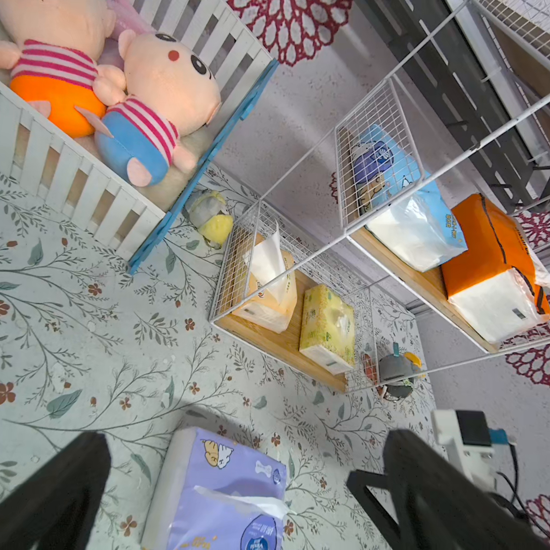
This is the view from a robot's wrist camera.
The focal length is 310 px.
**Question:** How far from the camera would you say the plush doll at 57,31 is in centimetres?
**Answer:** 31.5

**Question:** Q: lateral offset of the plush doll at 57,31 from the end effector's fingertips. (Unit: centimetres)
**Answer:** left: 20.1

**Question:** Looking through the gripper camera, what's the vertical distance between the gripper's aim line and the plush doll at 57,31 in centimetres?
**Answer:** up: 15.3

